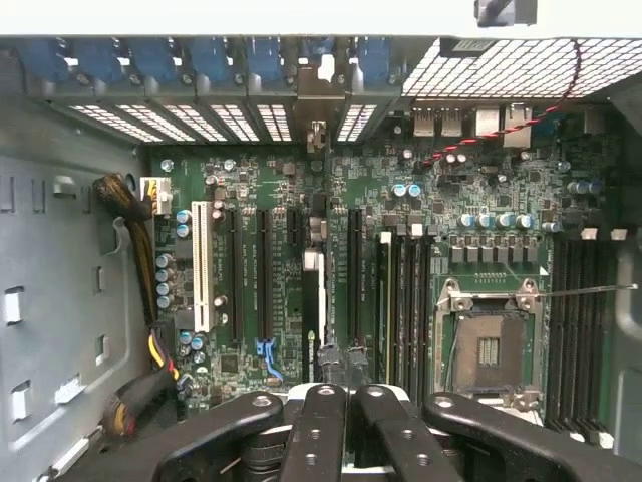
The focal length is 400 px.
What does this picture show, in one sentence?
It shows the inside of an open desktop or workstation computer, with a black mechanical gripper positioned over its green motherboard.
how far is it the dark memory sticks at column 406, row 302 to the green motherboard at column 252, row 171
I need it in metres.
0.138 m
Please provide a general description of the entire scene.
The photo looks into an open metal computer case containing a green circuit board with expansion slots, memory slots and a processor socket. Blue plastic parts line the top left, beside a perforated metal panel, and bundled cables run along the left side. Black gripper fingers extend into view from the bottom edge.
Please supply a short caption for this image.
Gripper above an open computer case
how wide is the bare CPU socket at column 486, row 347, more than 0.02 m? Yes or no?
yes
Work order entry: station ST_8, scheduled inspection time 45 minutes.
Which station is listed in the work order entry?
The station listed in the work order entry is ST_8.
Is the dark memory sticks at column 406, row 302 or the blue latches at column 211, row 61 the nearer one?
the blue latches
